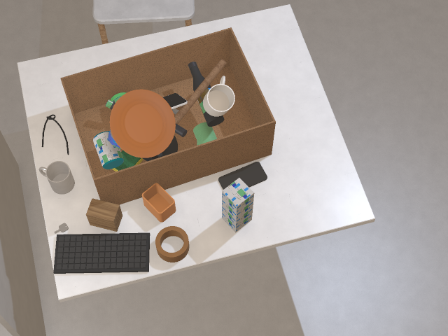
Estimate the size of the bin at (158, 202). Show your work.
Physical size: about 11.5 cm
Edge pixels: (146, 190), (171, 215)
Size in the image = sqrt((171 - 146)^2 + (215 - 190)^2) = 35 px
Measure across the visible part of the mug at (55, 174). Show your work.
Physical size: about 10.9 cm
Edge pixels: (51, 163), (64, 193)
Size in the image = sqrt((64 - 51)^2 + (193 - 163)^2) = 33 px
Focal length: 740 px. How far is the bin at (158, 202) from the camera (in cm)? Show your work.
Distance from the camera = focal length * physical size / size in the image = 740 * 11.5 / 35 = 243.1 cm
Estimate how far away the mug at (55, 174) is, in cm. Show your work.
Distance from the camera = focal length * physical size / size in the image = 740 * 10.9 / 33 = 244.4 cm
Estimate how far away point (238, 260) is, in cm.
315.8
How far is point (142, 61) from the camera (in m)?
2.500
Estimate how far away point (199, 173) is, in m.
2.468
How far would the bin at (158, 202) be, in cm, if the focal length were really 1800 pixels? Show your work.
Distance from the camera = focal length * physical size / size in the image = 1800 * 11.5 / 35 = 591.4 cm
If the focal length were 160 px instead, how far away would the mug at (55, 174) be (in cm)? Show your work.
Distance from the camera = focal length * physical size / size in the image = 160 * 10.9 / 33 = 52.8 cm
